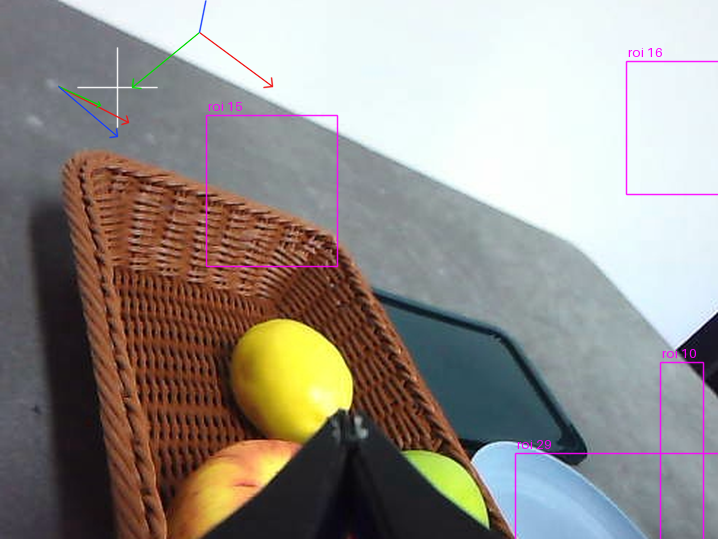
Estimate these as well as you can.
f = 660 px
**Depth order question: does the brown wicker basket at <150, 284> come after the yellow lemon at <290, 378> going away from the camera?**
Yes

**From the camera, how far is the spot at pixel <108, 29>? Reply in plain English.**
The spot at pixel <108, 29> has a depth from the camera of 69.8 cm.

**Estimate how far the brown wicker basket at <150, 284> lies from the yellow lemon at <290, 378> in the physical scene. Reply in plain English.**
Between the yellow lemon at <290, 378> and the brown wicker basket at <150, 284>, the distance is 12.3 cm.

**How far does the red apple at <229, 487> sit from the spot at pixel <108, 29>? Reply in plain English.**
The red apple at <229, 487> lies at a distance from the spot at pixel <108, 29> of about 61.3 cm.

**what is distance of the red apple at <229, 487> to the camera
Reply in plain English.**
The camera's distance to the red apple at <229, 487> comes out to 22.4 cm.

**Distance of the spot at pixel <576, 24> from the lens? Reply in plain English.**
The depth of the spot at pixel <576, 24> is 94.4 cm.

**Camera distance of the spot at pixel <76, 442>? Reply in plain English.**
Seen from the camera, the spot at pixel <76, 442> lies at a depth of 29.1 cm.

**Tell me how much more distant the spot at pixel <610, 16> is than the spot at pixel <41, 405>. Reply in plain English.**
Seen from the camera, the spot at pixel <610, 16> lies further off than the spot at pixel <41, 405> by about 66.0 cm.

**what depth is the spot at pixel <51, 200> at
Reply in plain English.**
Along the camera's viewing axis, the spot at pixel <51, 200> is 41.6 cm out.

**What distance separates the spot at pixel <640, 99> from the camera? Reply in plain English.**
Looking through the camera, the spot at pixel <640, 99> is about 107.5 cm away.

